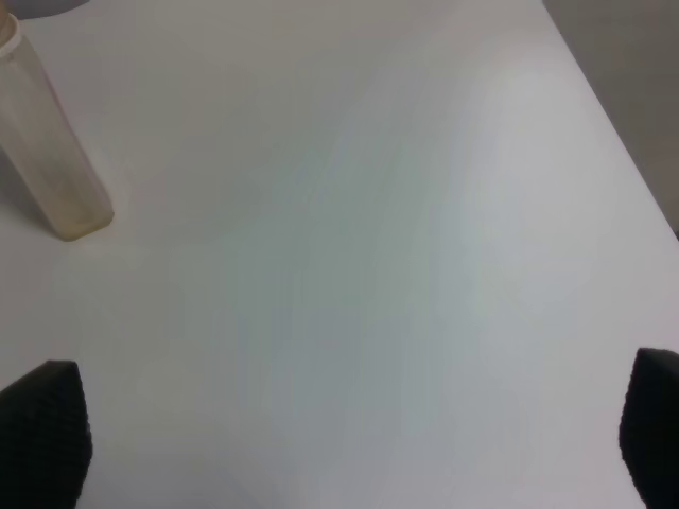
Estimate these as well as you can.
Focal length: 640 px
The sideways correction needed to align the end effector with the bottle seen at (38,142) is 206 millimeters left.
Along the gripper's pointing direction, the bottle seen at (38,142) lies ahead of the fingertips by 337 millimeters.
